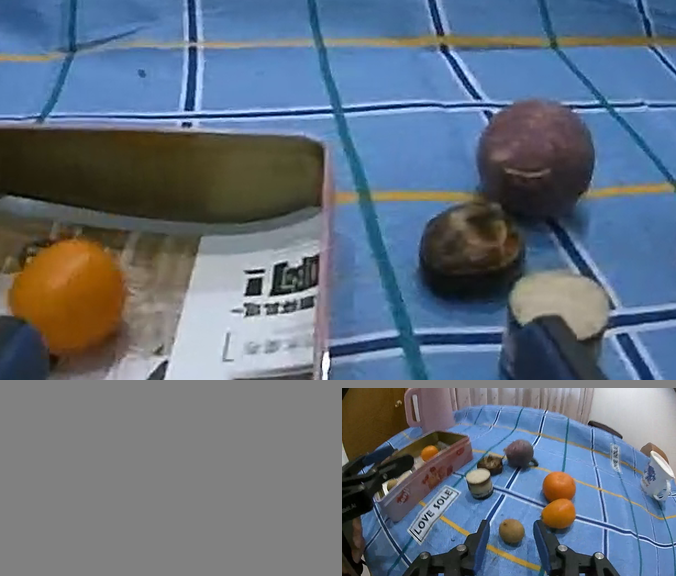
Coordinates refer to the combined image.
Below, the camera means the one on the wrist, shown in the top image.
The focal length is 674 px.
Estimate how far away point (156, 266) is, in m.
0.248
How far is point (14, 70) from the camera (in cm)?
39.8
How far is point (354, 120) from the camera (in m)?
0.340
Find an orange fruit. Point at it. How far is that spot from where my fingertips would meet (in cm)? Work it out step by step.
Where the fingertips would meet: at (274, 318), depth ≈ 13.1 cm
Orange fruit: at (68, 297), depth ≈ 19.6 cm
Ahead = object depth - fingertip depth = 19.6 - 13.1 = 6.5 cm
Right of the fingertips ≈ -6.3 cm
Down from the fingertips ≈ 1.2 cm
Distance = √(ahead² + right² + down²) = √(6.5² + (-6.3)² + 1.2²) = 9.1 cm
